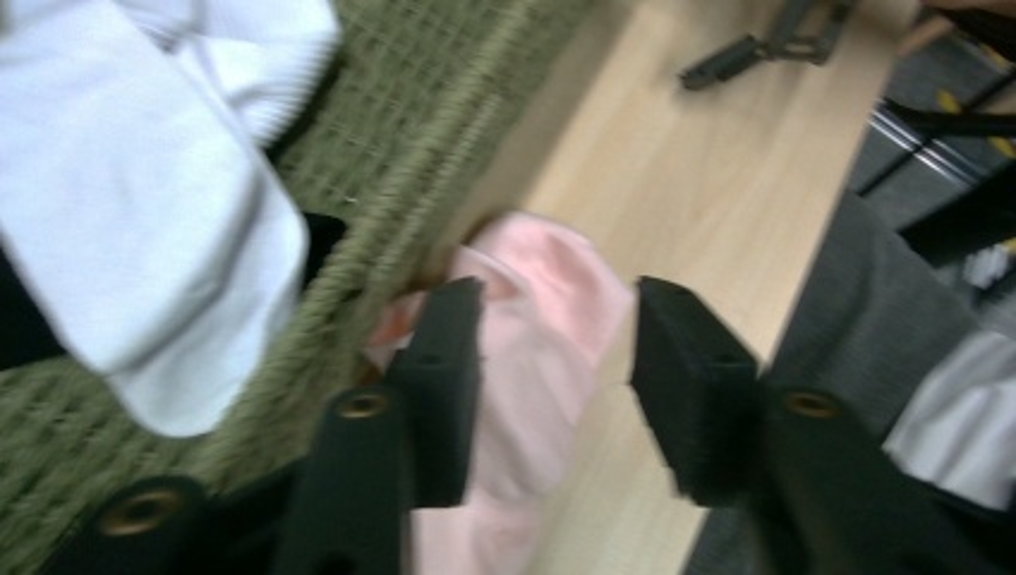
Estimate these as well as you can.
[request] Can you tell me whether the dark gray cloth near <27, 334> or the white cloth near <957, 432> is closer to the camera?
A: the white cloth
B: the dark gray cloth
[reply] B
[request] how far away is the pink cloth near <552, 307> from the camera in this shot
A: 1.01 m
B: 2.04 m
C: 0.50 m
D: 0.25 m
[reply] D
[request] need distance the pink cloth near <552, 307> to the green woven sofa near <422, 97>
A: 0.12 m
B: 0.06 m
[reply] A
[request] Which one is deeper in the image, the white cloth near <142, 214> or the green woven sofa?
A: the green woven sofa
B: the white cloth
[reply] A
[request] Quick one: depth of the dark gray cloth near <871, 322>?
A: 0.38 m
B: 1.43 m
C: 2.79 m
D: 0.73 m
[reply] A
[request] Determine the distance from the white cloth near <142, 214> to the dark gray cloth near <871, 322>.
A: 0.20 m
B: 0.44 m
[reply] B
